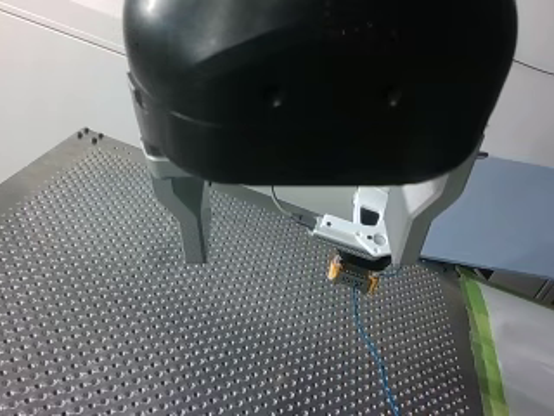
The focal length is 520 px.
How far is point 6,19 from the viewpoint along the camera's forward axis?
1.456m

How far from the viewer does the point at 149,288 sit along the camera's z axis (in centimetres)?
72.8

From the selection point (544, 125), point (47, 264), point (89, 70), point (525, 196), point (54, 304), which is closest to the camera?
point (54, 304)

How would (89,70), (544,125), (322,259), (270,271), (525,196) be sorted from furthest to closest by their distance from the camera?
(544,125), (89,70), (525,196), (322,259), (270,271)

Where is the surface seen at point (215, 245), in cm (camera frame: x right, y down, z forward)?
(-10.2, 6.2, 87.0)

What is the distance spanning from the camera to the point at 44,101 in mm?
1566

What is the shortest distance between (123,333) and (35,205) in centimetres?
29.0

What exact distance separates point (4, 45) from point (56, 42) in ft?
0.521

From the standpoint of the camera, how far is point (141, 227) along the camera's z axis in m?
0.844

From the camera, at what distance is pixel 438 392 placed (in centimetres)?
74.4

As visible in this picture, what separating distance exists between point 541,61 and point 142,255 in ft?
4.242

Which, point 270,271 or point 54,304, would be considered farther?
point 270,271

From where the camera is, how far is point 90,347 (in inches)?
23.98

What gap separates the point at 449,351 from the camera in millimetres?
838

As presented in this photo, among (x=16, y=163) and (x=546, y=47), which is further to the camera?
(x=16, y=163)

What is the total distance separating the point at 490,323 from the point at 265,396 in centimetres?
50.9

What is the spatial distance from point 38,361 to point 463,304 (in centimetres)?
72.7

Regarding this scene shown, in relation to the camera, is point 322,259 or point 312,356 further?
point 322,259

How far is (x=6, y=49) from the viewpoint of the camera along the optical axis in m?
1.497

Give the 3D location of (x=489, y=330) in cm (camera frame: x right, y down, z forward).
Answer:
(37.1, 21.4, 92.9)

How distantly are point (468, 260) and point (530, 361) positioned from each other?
9.07 inches

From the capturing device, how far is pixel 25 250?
71.1 cm

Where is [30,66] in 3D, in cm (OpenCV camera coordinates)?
(-71.1, -40.6, 151.5)
